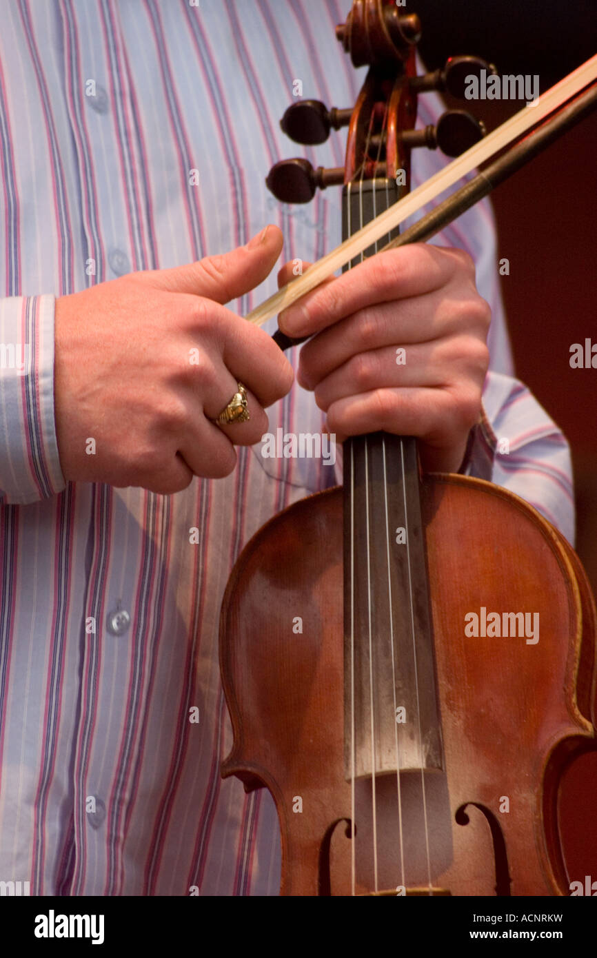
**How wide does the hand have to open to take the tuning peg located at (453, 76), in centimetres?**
~2.1 cm.

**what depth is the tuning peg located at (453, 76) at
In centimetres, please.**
~68.8 cm.

